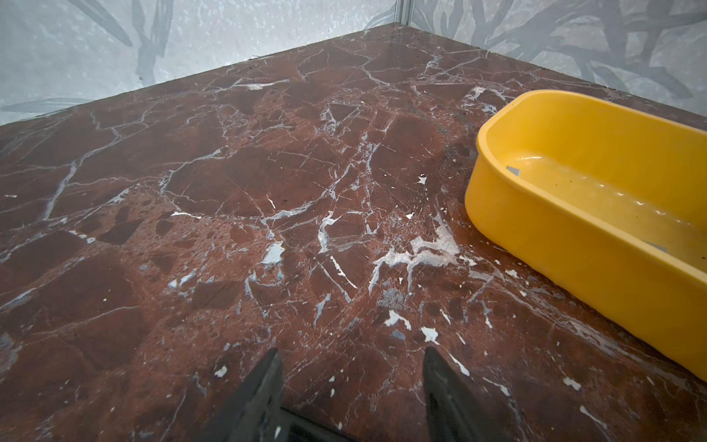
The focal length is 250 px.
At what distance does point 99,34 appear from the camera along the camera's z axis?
1.120 ft

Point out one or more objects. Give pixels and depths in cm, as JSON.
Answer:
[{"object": "yellow tray", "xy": [573, 245], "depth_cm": 14.9}]

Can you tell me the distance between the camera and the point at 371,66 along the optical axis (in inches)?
17.21

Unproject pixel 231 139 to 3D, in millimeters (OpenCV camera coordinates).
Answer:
(-141, -87, 290)

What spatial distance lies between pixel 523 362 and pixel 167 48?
0.57 metres

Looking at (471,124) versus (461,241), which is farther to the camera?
(471,124)

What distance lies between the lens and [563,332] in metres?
0.16

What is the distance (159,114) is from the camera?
12.70 inches

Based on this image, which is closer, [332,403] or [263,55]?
[332,403]

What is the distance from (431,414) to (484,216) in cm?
14.5

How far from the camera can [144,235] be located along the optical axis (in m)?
0.20

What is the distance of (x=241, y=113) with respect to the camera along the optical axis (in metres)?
0.33

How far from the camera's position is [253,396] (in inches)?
2.75

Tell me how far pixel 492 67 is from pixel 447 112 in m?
0.20

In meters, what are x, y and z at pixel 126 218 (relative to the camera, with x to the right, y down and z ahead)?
(-0.196, -0.001, 0.214)

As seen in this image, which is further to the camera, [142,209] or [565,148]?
[565,148]

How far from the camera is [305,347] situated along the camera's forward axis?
0.501 ft

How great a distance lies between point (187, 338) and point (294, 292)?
6.9 cm
